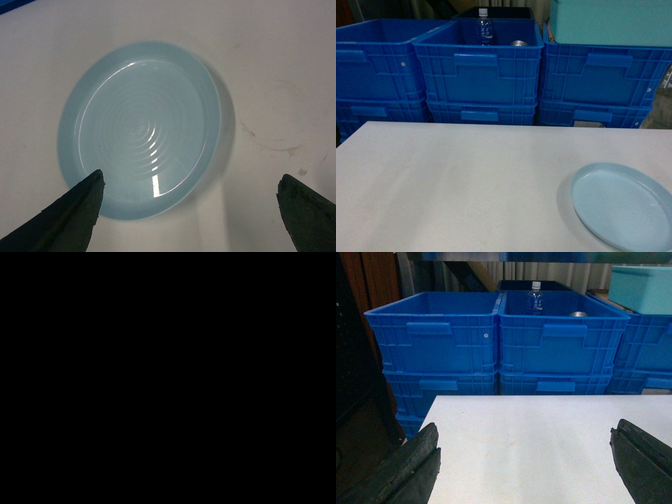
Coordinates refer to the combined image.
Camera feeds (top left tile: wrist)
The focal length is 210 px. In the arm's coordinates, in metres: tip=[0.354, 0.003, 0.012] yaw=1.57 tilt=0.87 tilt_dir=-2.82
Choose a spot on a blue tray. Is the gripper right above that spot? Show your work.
Blue tray: at (141, 126)
Going straight down, the gripper lands at: (218, 184)
Error right in the picture ≈ -0.076 m
Error up in the picture ≈ 0.059 m
Picture right, in the arm's axes = (cos(yaw), sin(yaw)) = (cos(1.57), sin(1.57)) = (0.001, 1.000)
Picture up, in the arm's axes = (-sin(yaw), cos(yaw)) = (-1.000, 0.001)
Move = error right × picture right + error up × picture up = -0.076 × (0.001, 1.000) + 0.059 × (-1.000, 0.001) = (-0.059, -0.076) m
New position = tip + move = (0.354, 0.003) + (-0.059, -0.076) = (0.295, -0.073) m
Length of the move = √((-0.059)² + (-0.076)²) = 0.096 m
Lined up (within 0.02 m)? 0.096 ≥ 0.02, so no
